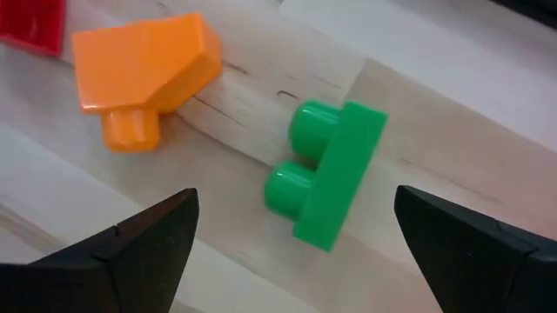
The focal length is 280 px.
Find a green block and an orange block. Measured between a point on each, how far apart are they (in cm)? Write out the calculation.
Green block: at (335, 135), depth ~ 12.4 cm
Orange block: at (148, 62), depth ~ 12.9 cm
Difference across the image ~ 9.1 cm
Depth difference = 12.9 - 12.4 = 0.5 cm
Total distance = sqrt(difference across the image**2 + depth difference**2) = sqrt(9.1**2 + 0.5**2) = 9.1 cm
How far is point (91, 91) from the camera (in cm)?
13.2
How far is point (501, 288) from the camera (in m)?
0.06
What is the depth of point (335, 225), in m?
0.12
